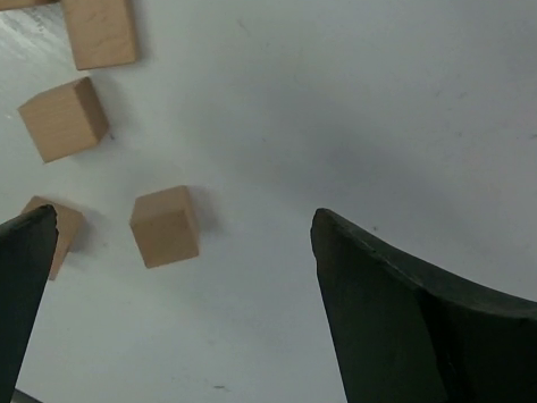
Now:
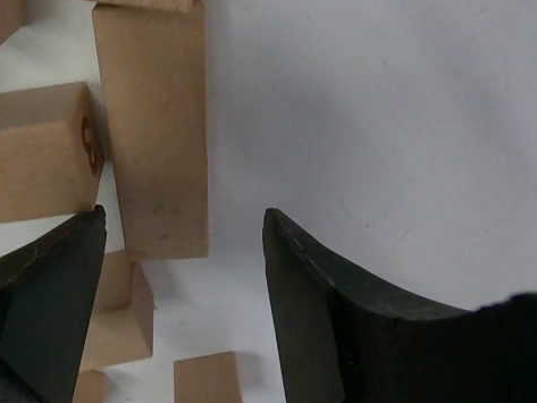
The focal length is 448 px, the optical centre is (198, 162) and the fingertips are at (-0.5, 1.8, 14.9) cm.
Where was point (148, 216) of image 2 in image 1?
[85, 22]
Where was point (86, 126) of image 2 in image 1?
out of view
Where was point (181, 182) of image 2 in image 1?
out of view
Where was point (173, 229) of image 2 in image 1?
[105, 33]
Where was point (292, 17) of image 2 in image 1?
out of view
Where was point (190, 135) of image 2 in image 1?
out of view
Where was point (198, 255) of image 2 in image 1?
[129, 62]
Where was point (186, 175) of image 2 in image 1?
out of view
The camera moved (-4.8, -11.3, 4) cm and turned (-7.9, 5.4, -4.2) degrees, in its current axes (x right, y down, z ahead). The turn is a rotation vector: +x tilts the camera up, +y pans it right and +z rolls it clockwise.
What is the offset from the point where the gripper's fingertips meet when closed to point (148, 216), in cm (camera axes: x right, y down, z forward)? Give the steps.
In image 1: (85, 22)
Lens distortion: small
Without the rotation = (85, 22) rotated by (7.9, -5.4, 4.2) degrees = (45, -65)
Parallax in y = -65 - 216 = -281 px
Pixels from centre = -65 - 162 = -227 px
Depth = (focal length · move down - pixels from centre · move ahead) / parallax = (448 · (-11.3) - (-227) · 4) / (-281) = (-5062.4 - (-908)) / (-281) = -4154.4 / (-281) = 14.8 cm
Right of the camera = (x - centre x) · depth / focal length = (148 - 198) · 14.8 / 448 = -1.7 cm
Down from the camera = (y - centre y) · depth / focal length = (216 - 162) · 14.8 / 448 = 1.8 cm
From the fingertips = (right, down, depth) - fingertips = (-1.7, 1.8, 14.8) - (-0.5, 1.8, 14.9) = (-1.2, 0.0, -0.1) cm
Would closing now pinch that exact spot? yes
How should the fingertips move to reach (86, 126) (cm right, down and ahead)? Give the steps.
In image 1: out of view, so can't triangulate
Estimated depth ≈ 13.4 cm
Right of the camera = (x - centre x) · depth / focal length = (86 - 198) · 13.4 / 448 = -3.4 cm
Down from the camera = (y - centre y) · depth / focal length = (126 - 162) · 13.4 / 448 = -1.1 cm
From the fingertips = (right, down, depth) - fingertips = (-3.4, -1.1, 13.4) - (-0.5, 1.8, 14.9) = (-2.9, -2.9, -1.5) cm
Would closing now pinch that exact spot? no
